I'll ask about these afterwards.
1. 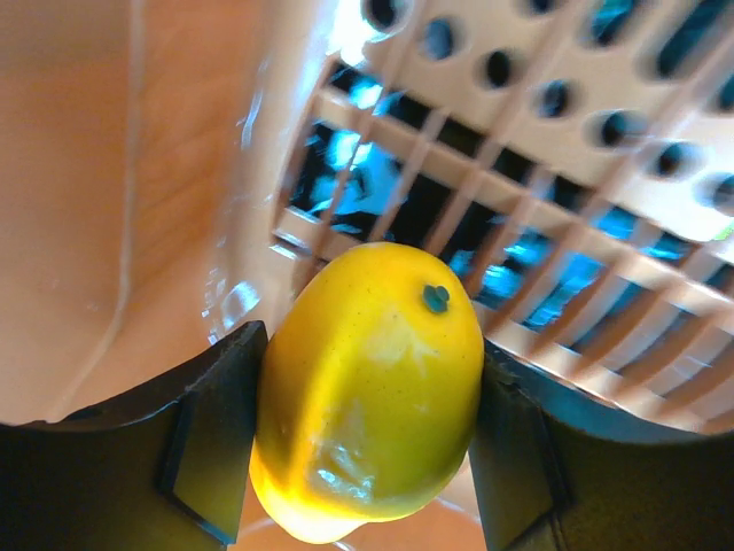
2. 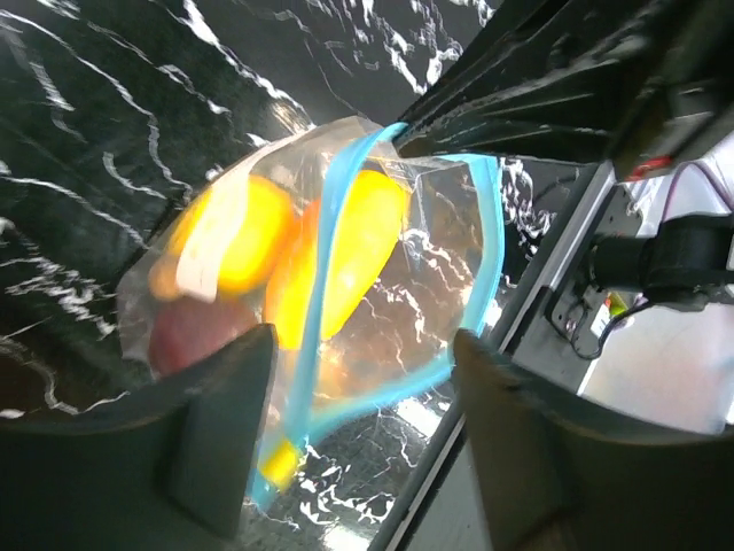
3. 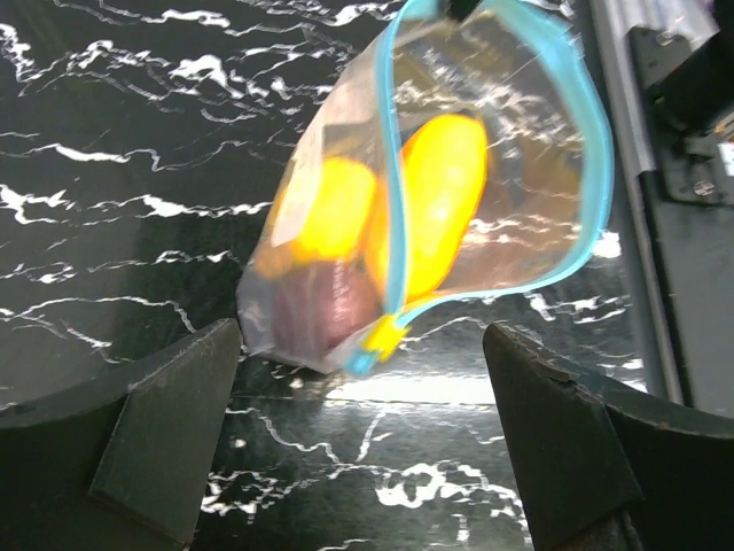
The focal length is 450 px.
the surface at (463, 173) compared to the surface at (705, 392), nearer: surface at (463, 173)
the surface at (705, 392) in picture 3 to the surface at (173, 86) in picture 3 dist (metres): 0.473
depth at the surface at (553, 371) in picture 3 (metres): 0.102
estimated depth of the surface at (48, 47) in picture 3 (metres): 0.338
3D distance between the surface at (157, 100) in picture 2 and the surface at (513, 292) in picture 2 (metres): 0.358
